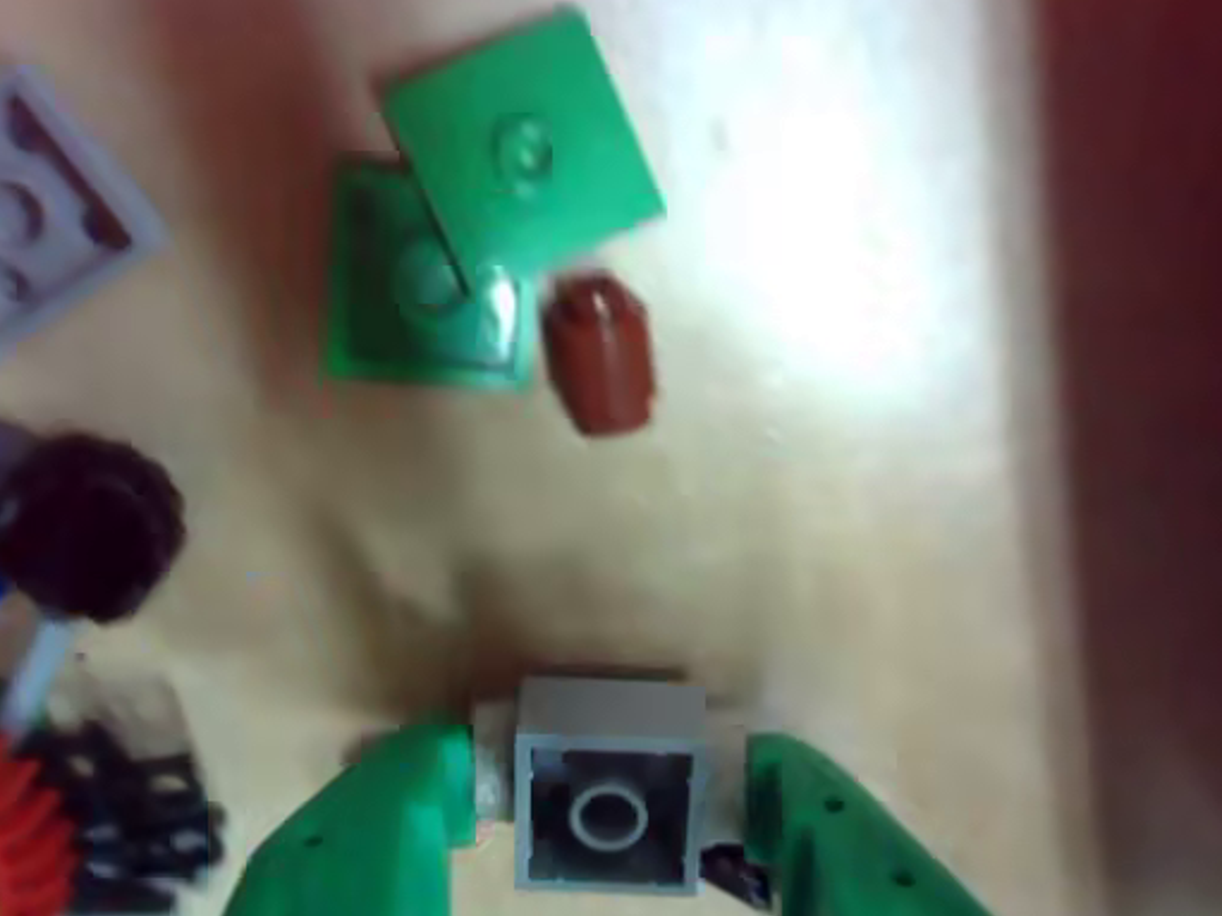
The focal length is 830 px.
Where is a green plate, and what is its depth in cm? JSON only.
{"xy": [517, 137], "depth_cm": 9.6}
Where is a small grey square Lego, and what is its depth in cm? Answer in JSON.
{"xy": [613, 761], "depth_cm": 11.5}
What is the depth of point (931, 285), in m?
0.109
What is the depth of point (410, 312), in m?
0.105
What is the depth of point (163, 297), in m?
0.108
